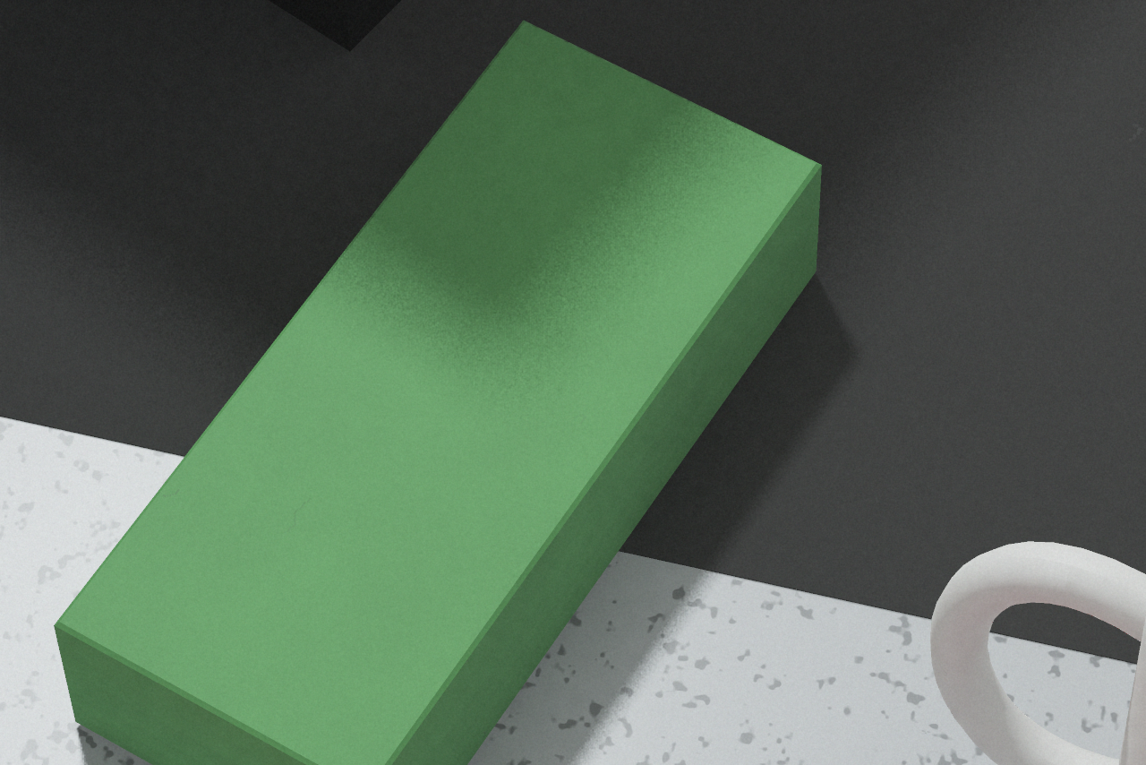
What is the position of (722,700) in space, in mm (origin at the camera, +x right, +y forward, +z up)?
(28, 827, -58)

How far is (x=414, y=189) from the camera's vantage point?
0.844 meters

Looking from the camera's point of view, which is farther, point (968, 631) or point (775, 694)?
point (775, 694)

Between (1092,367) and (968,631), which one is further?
(1092,367)

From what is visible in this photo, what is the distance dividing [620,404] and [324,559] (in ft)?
0.203

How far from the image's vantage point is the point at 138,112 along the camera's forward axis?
2.956ft

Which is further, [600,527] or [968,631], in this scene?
[600,527]

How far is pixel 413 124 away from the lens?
0.899 metres

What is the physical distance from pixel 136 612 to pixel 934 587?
0.151 m

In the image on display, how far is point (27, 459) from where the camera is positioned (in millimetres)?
858

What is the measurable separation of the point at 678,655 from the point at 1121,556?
8.5cm

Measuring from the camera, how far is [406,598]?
797 mm

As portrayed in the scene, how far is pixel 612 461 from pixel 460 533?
0.032 m

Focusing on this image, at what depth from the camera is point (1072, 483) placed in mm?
851

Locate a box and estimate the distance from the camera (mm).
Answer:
(449, 430), 815 mm

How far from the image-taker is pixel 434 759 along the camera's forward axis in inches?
31.51

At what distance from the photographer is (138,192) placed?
2.922 ft

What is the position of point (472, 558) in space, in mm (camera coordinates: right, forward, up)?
(-18, 801, -31)
